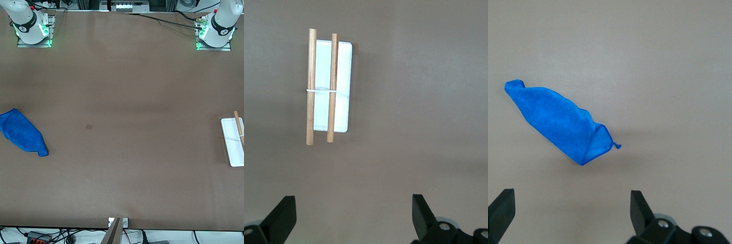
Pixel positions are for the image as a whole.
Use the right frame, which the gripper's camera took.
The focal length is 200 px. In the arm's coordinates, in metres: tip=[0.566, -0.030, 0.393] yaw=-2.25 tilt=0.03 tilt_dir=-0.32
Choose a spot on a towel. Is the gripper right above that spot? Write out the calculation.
Towel: pixel (560, 122)
Where the gripper would land: (583, 132)
Offset right in the image ≈ -0.064 m
Offset up in the image ≈ 0.027 m
Image right, in the arm's axes = (cos(yaw), sin(yaw)) = (cos(-2.25), sin(-2.25)) = (-0.628, -0.778)
Image up, in the arm's axes = (-sin(yaw), cos(yaw)) = (0.778, -0.628)
Move = offset right × image right + offset up × image up = -0.064 × (-0.628, -0.778) + 0.027 × (0.778, -0.628) = (0.061, 0.033) m
Goal = tip + move = (0.566, -0.030) + (0.061, 0.033) = (0.627, 0.003) m
Length of the move = √(0.061² + 0.033²) = 0.069 m
Lined up (within 0.02 m)? 0.069 ≥ 0.02, so no
